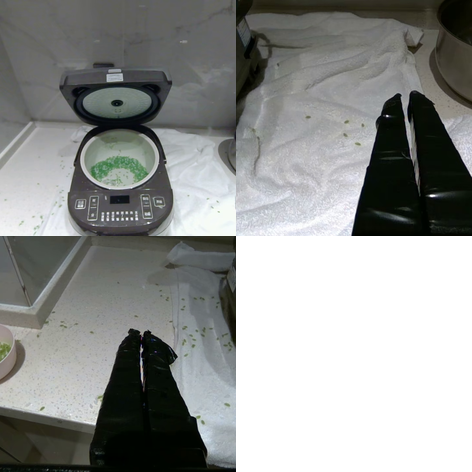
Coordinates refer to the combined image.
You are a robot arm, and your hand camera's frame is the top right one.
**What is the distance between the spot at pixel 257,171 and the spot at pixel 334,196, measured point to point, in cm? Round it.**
approx 11 centimeters

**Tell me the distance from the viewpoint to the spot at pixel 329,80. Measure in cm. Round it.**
51 centimeters or so.

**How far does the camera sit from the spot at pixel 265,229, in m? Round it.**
The depth is 0.33 meters.

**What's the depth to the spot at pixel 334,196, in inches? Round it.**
Close to 14 inches.

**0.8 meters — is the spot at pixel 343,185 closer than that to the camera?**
Yes

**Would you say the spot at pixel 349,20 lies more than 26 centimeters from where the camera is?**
Yes

